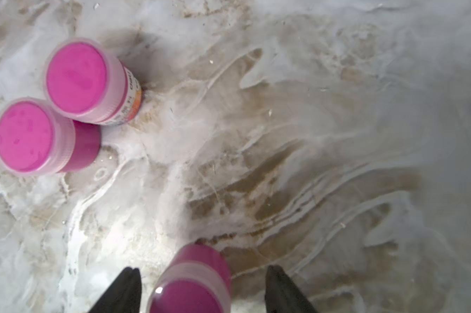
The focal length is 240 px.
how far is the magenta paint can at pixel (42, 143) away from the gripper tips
88 millimeters.
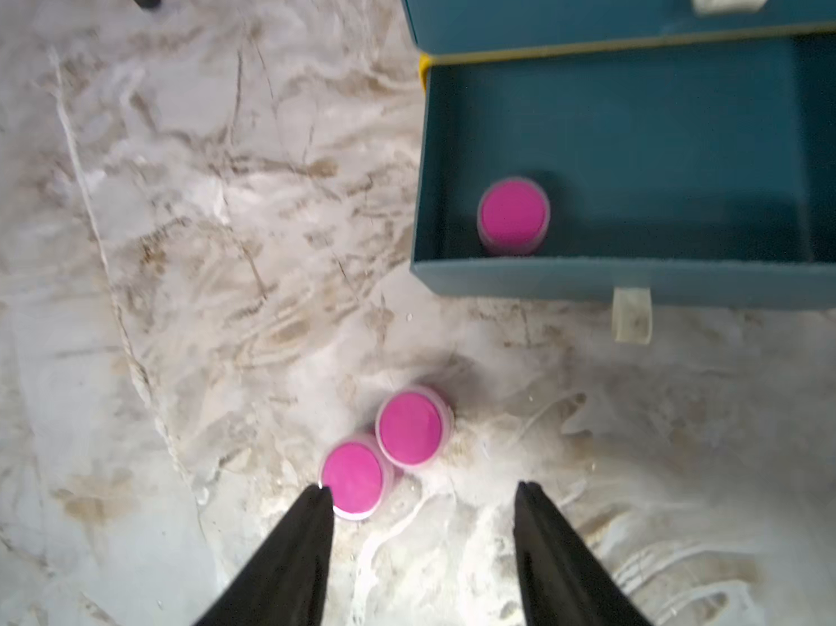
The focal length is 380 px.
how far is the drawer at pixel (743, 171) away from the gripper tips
220 millimeters.
